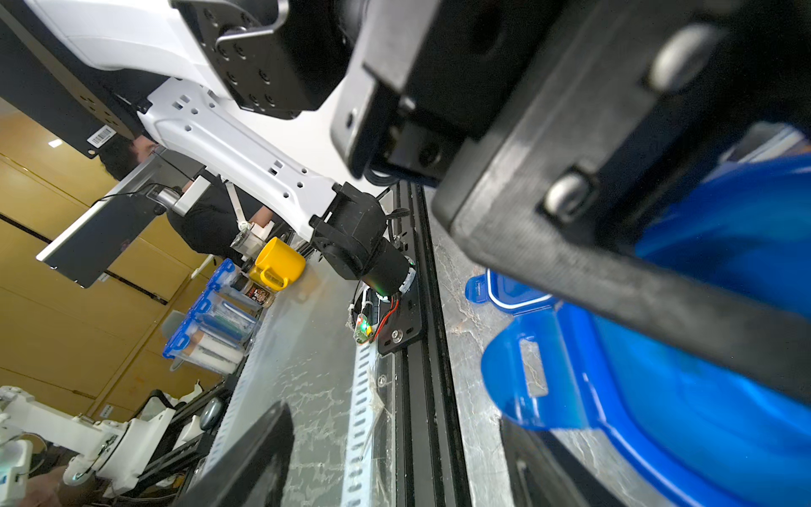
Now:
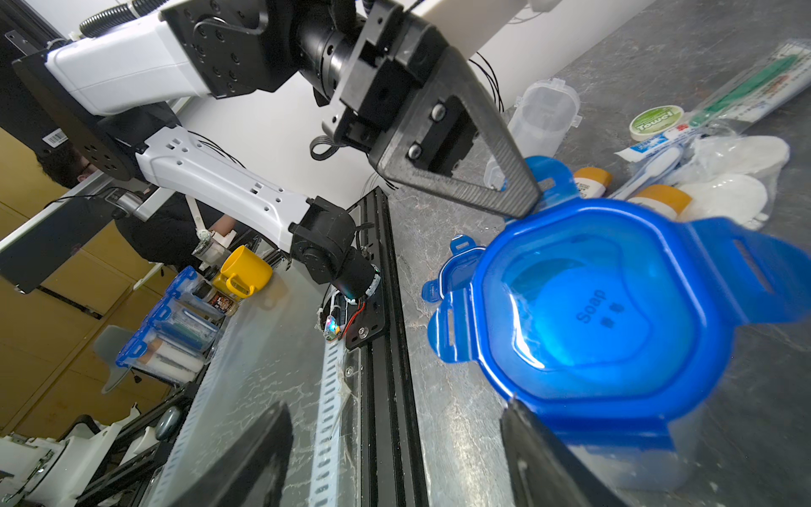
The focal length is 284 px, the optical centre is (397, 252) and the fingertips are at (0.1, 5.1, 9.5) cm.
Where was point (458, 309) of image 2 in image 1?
[547, 347]
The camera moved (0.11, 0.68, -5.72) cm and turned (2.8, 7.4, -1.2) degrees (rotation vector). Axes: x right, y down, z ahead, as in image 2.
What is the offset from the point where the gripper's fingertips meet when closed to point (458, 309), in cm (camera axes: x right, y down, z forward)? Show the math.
In image 1: (547, 347)
Lens distortion: small
Without the rotation = (547, 347) rotated by (-2.8, -7.4, 1.2) degrees = (503, 359)
Shift in y = 359 - 309 = 50 px
Pixels from centre = 359 - 252 = 107 px
Depth = (focal length × move down - pixels from centre × move ahead) / shift = (284 × 0.68 - 107 × (-5.72)) / 50 = (193.12 - (-612.04)) / 50 = 805.16 / 50 = 16.1 cm
Right of the camera ≈ 3.5 cm
Down from the camera ≈ 3.0 cm
Offset = (right, down, depth) - fingertips = (3.5, 3.0, 16.1) - (0.1, 5.1, 9.5) = (3.4, -2.1, 6.6) cm
Is that point where the fingertips would close? no
